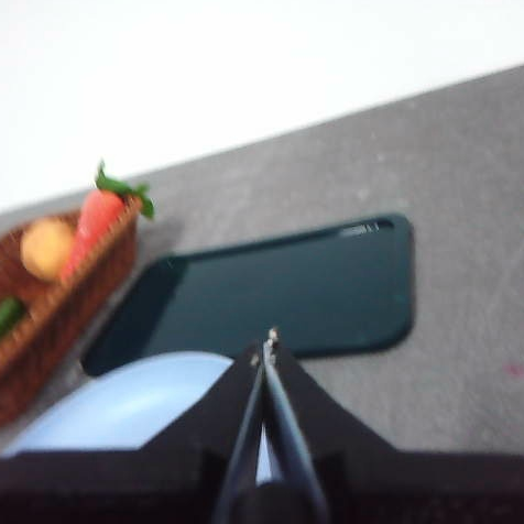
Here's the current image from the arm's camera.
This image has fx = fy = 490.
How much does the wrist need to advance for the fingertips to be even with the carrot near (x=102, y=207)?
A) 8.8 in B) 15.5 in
B

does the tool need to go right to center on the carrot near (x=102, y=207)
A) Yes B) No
B

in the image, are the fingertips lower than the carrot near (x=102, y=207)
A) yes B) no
A

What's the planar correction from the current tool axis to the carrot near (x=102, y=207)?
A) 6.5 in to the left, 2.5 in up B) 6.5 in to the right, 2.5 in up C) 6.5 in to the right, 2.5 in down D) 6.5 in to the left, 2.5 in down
D

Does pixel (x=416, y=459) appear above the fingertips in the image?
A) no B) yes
A

